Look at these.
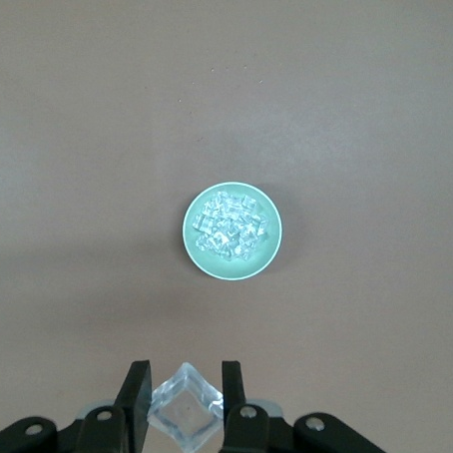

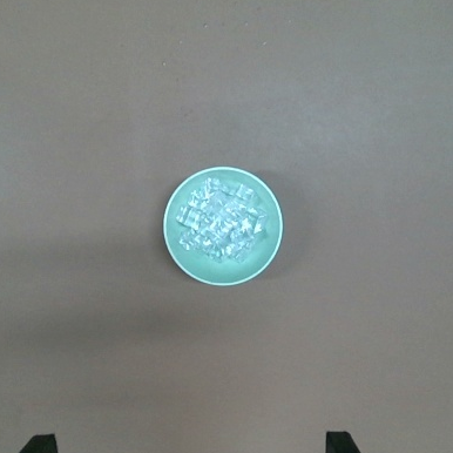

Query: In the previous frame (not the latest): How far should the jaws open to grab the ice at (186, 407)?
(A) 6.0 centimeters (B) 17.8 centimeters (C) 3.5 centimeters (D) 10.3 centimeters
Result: (C)
